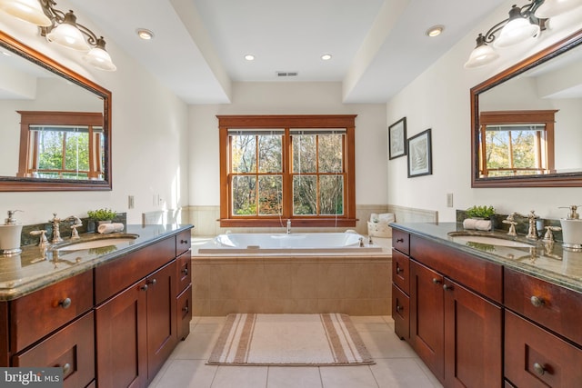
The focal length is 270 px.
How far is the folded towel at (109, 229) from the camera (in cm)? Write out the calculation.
Edges: (97, 229), (124, 227)
True size: about 17.4 cm
Apparent size = sqrt((124 - 97)^2 + (229 - 227)^2) = 27 px
Distance = focal length * true size / apparent size = 270 * 17.4 / 27 = 174.0 cm
